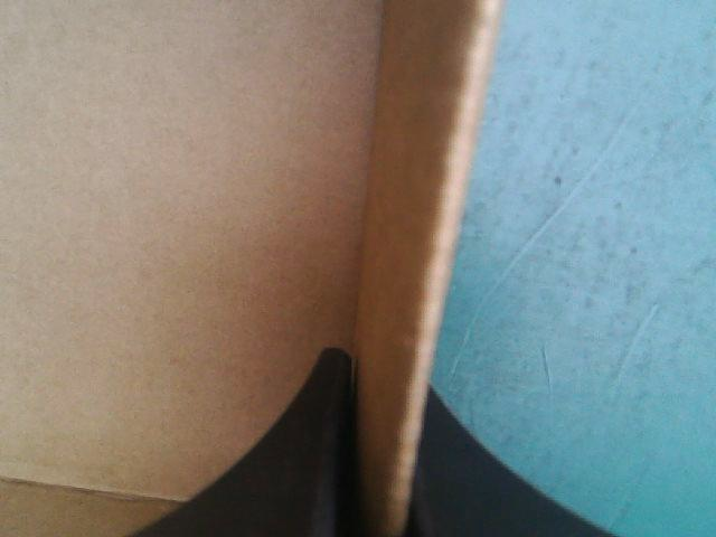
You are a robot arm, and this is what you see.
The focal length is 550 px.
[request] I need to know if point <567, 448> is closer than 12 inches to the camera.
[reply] yes
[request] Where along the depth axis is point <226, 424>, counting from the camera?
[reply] 16.7 centimeters
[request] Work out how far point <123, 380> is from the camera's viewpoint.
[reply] 16.6 centimeters
